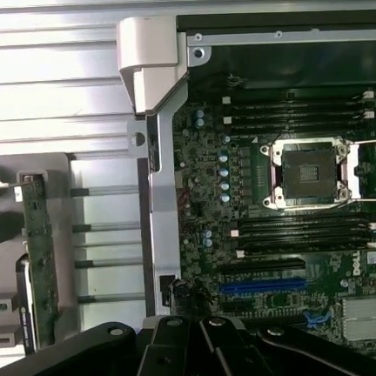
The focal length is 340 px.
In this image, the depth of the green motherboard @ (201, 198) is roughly 36.1 centimeters.
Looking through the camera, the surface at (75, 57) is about 36.6 centimeters away.
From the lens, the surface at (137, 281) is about 37.5 centimeters away.
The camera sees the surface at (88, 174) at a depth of 37.0 centimeters.
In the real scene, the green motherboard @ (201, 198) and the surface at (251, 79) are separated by 12.6 centimeters, point to point.
